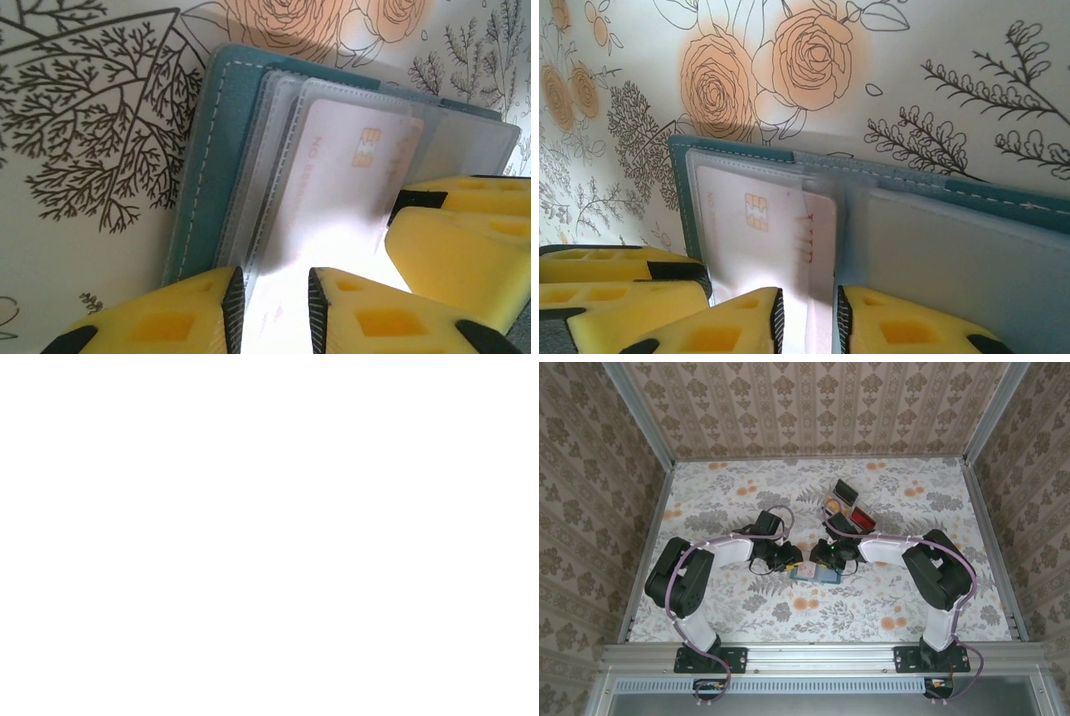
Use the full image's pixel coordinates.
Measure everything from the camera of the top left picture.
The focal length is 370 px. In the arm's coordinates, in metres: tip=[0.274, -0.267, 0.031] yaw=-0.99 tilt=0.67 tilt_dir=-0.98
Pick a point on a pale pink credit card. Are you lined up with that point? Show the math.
Pale pink credit card: at (343, 175)
Where the gripper would land if lowered vertically: (263, 271)
Offset right in the image: about 0.028 m
Offset up in the image: about 0.019 m
Image right, in the arm's axes = (cos(yaw), sin(yaw)) = (cos(-0.99), sin(-0.99)) = (0.549, -0.836)
Image up, in the arm's axes = (-sin(yaw), cos(yaw)) = (0.836, 0.549)
Move = offset right * image right + offset up * image up = 0.028 * (0.549, -0.836) + 0.019 * (0.836, 0.549) = (0.031, -0.013) m
Goal = tip + move = (0.274, -0.267) + (0.031, -0.013) = (0.305, -0.280) m
Distance to move = sqrt(0.031^2 + (-0.013)^2) = 0.034 m
Lined up (within 0.02 m)? 0.034 >= 0.02, so no
